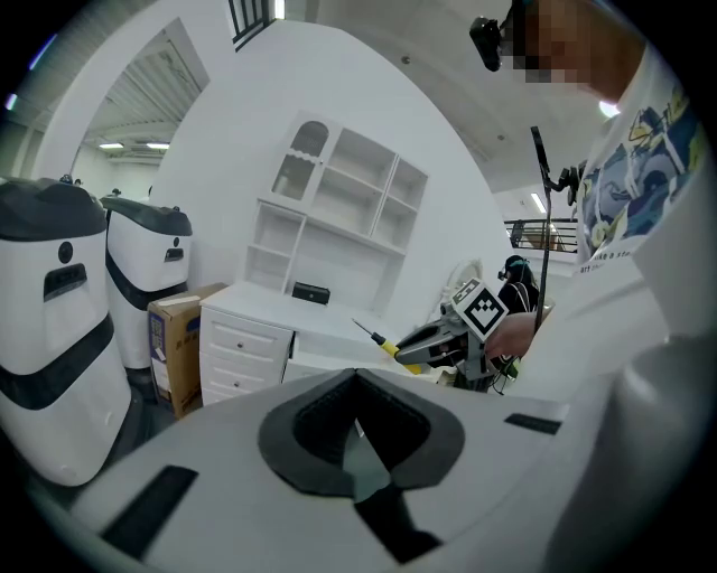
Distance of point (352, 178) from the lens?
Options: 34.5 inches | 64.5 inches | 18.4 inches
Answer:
34.5 inches
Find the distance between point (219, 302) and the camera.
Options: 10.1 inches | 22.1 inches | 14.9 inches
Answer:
22.1 inches
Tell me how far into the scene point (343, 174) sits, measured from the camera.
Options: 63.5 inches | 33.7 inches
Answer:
33.7 inches
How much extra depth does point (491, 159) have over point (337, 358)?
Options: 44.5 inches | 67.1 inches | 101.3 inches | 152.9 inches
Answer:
101.3 inches
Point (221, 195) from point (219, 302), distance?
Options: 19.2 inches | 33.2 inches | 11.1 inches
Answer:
33.2 inches
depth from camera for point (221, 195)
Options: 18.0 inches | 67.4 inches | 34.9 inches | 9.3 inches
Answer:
34.9 inches
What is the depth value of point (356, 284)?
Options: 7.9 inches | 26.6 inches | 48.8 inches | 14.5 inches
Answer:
48.8 inches
